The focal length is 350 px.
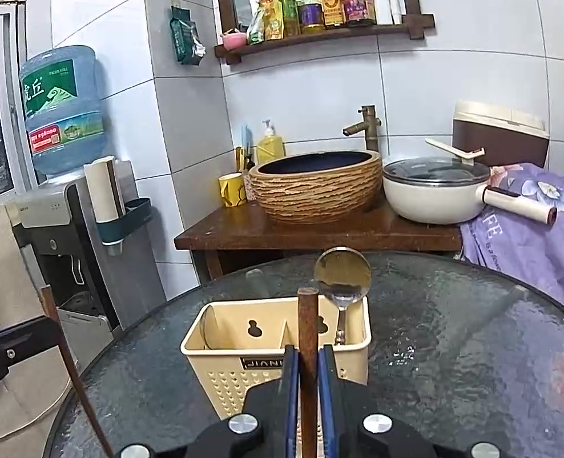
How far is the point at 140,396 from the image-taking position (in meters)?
0.41

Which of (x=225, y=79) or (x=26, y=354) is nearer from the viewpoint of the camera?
(x=26, y=354)

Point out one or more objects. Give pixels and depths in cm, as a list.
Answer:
- table (505, 352): 37.3 cm
- chopstick (308, 328): 11.5 cm

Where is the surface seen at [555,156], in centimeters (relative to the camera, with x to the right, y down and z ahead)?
(96.2, -28.8, 95.4)

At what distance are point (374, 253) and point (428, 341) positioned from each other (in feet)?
1.00

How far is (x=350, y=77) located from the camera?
113.7 centimetres

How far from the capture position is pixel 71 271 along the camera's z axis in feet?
3.27

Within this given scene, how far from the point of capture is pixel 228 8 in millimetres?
1148

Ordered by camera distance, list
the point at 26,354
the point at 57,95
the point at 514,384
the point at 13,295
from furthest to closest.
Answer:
the point at 13,295
the point at 57,95
the point at 514,384
the point at 26,354

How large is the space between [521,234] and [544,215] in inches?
3.30

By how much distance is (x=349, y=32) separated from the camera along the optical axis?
39.51 inches

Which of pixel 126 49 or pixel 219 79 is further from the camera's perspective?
pixel 219 79

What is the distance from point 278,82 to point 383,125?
415 millimetres

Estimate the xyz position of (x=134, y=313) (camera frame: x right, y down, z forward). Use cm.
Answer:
(-49.6, 26.9, 107.2)

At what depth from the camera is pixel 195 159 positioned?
3.776 ft

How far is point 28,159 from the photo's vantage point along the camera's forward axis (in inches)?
39.84

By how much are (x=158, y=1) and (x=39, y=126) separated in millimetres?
529

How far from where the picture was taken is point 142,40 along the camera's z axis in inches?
35.37
